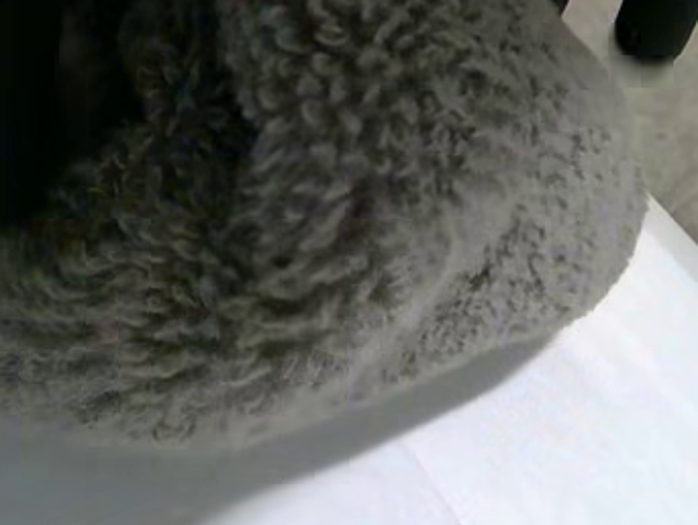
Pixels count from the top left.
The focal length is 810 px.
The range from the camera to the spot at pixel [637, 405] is twenty-six centimetres.
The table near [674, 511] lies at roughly twenty-two centimetres from the camera.
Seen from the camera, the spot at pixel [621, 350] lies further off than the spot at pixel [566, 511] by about ten centimetres.
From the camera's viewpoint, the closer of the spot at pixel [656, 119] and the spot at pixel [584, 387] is the spot at pixel [584, 387].
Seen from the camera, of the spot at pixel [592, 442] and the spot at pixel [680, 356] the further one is the spot at pixel [680, 356].
